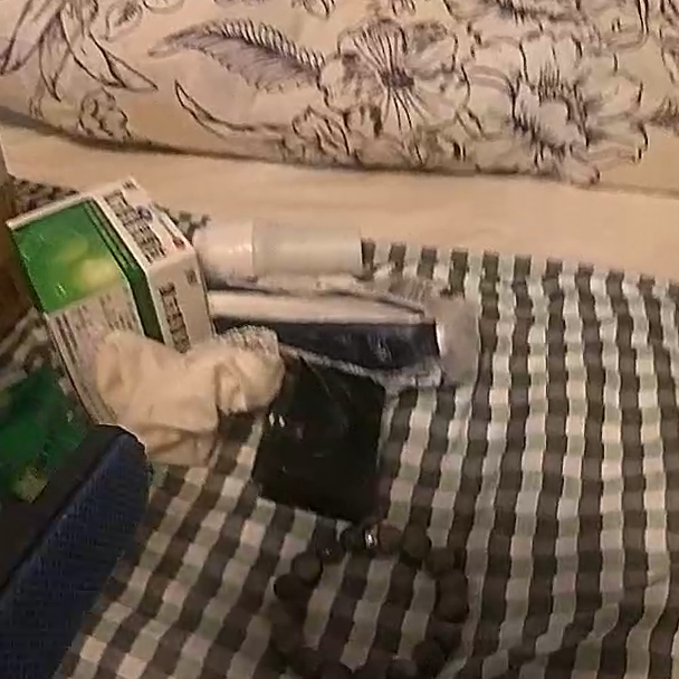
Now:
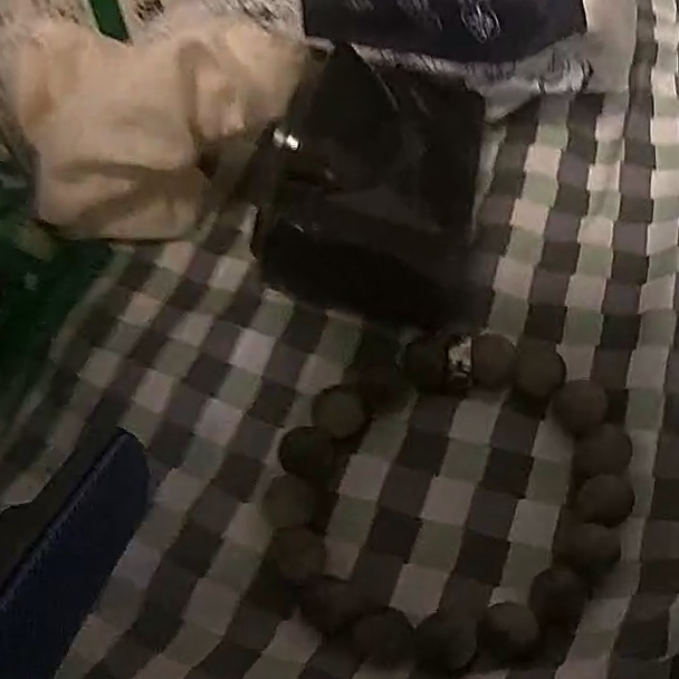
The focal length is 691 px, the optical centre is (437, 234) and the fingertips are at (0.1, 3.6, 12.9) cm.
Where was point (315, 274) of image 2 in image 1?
[287, 490]
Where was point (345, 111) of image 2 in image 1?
[305, 403]
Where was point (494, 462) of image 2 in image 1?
[392, 591]
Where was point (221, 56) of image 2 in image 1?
[234, 370]
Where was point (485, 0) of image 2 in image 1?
[382, 340]
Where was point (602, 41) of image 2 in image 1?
[451, 356]
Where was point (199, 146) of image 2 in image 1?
[220, 418]
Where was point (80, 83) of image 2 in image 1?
[143, 374]
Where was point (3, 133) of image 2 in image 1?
[81, 391]
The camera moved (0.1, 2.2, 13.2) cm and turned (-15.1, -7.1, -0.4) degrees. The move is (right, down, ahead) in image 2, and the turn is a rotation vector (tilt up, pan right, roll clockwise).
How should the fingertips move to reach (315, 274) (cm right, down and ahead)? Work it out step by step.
In image 1: (287, 490)
Lens distortion: too large to triangulate
Depth ≈ 15.5 cm
Right of the camera = (x − centre x) × depth / focal length = (315 − 437) × 15.5 / 691 = -2.7 cm
Down from the camera = (y − centre y) × depth / focal length = (274 − 234) × 15.5 / 691 = 0.9 cm
From the fingertips = (right, down, depth) − fingertips = (-2.7, 0.9, 15.5) − (0.1, 3.6, 12.9) = (-2.8, -2.7, 2.6) cm
Would the fingertips close on that exact spot? no
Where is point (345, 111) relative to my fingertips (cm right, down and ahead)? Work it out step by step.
In image 1: (305, 403)
Lens distortion: too large to triangulate
Depth ≈ 15.8 cm
Right of the camera = (x − centre x) × depth / focal length = (345 − 437) × 15.8 / 691 = -2.1 cm
Down from the camera = (y − centre y) × depth / focal length = (111 − 234) × 15.8 / 691 = -2.8 cm
From the fingertips = (right, down, depth) − fingertips = (-2.1, -2.8, 15.8) − (0.1, 3.6, 12.9) = (-2.2, -6.4, 2.9) cm
Would the fingertips close on that exact spot? no
